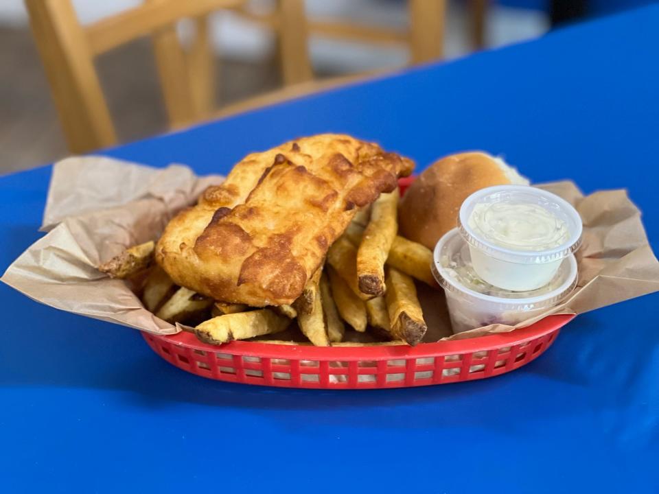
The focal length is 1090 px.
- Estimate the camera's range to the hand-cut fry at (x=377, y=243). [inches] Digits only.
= 24.0
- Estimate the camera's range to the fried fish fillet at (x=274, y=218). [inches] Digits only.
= 23.8
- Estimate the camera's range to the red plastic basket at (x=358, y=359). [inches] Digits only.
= 22.5
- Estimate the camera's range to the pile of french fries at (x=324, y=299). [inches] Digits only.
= 24.9
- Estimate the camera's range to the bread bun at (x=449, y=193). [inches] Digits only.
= 26.0
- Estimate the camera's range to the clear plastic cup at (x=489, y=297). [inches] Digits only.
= 23.1
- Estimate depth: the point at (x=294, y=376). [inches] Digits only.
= 23.1
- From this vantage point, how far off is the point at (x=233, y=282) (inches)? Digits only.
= 23.0
